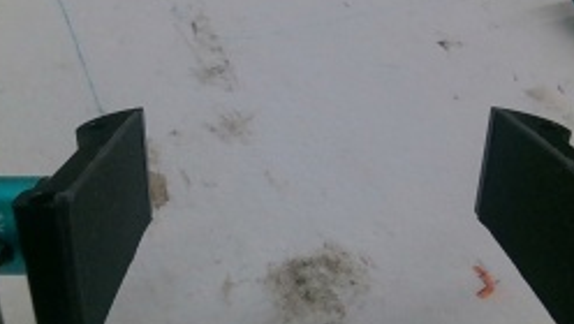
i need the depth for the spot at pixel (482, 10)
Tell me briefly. About 28.8 cm from the camera.
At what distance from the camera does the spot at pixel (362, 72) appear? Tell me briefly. Close to 23.6 cm.
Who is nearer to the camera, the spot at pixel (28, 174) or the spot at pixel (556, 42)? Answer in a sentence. The spot at pixel (28, 174) is closer.
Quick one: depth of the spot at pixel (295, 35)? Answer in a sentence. That's 25.3 cm.
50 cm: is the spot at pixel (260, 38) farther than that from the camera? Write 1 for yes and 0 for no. 0
